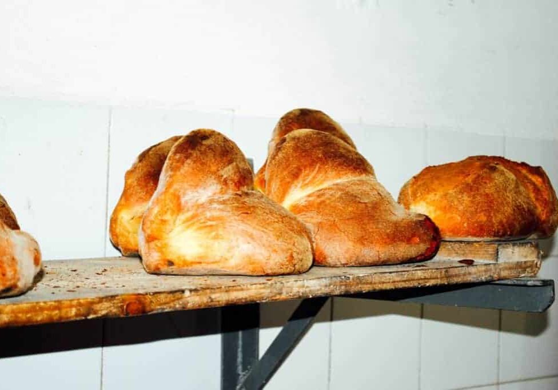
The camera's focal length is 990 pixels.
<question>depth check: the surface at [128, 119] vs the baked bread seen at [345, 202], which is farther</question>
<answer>surface at [128, 119]</answer>
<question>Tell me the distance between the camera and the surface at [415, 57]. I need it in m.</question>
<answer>2.16</answer>
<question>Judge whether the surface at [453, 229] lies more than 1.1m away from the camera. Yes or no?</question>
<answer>yes</answer>
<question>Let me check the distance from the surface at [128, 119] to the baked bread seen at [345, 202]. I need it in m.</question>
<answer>0.47</answer>
